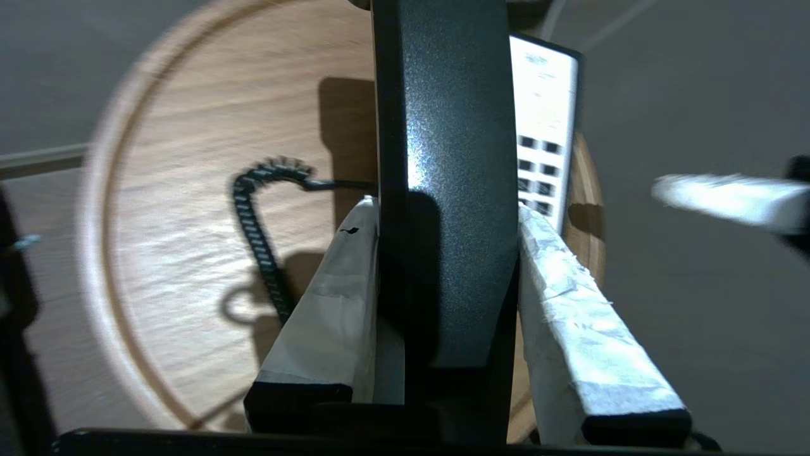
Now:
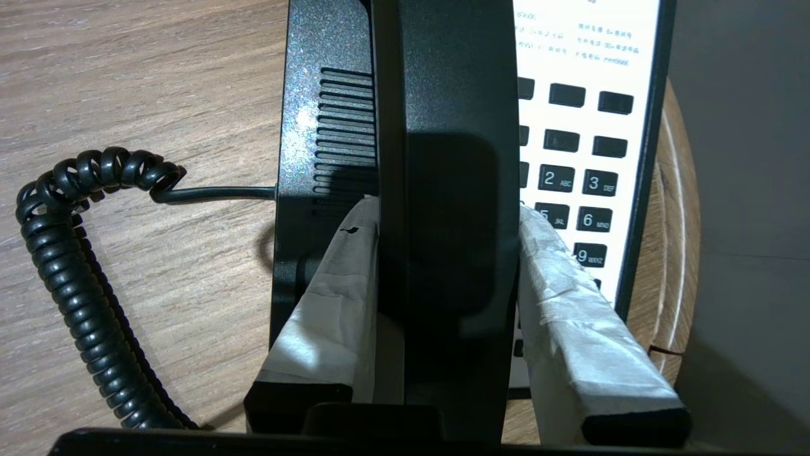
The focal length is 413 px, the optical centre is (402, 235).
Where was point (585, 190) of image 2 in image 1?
[538, 192]
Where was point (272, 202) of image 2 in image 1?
[367, 193]
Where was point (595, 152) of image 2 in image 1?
[541, 171]
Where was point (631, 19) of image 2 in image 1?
[557, 107]
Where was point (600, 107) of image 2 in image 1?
[543, 149]
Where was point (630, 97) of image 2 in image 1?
[557, 145]
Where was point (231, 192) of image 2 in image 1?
[339, 187]
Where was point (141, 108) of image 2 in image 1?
[292, 137]
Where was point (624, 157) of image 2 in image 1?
[556, 177]
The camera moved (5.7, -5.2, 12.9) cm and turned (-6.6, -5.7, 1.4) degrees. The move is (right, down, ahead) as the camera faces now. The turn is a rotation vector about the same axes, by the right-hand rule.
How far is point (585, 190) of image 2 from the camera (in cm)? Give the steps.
Match in image 1: (538, 192)
Lens distortion: small
Without the rotation = (538, 192) rotated by (6.6, 5.7, -1.4) degrees = (587, 136)
Disparity in y = 136 - 190 = -54 px
Pixels from centre = 136 - 235 = -99 px
Depth = (focal length * move down - pixels from centre * move ahead) / disparity = (413 * (-5.2) - (-99) * 12.9) / (-54) = (-2147.6 - (-1277.1)) / (-54) = -870.5 / (-54) = 16.1 cm
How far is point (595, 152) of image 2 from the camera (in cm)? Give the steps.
Match in image 1: (541, 171)
Lens distortion: small
Without the rotation = (541, 171) rotated by (6.6, 5.7, -1.4) degrees = (591, 113)
Disparity in y = 113 - 152 = -39 px
Pixels from centre = 113 - 235 = -122 px
Depth = (focal length * move down - pixels from centre * move ahead) / disparity = (413 * (-5.2) - (-122) * 12.9) / (-39) = (-2147.6 - (-1573.8)) / (-39) = -573.8 / (-39) = 14.7 cm
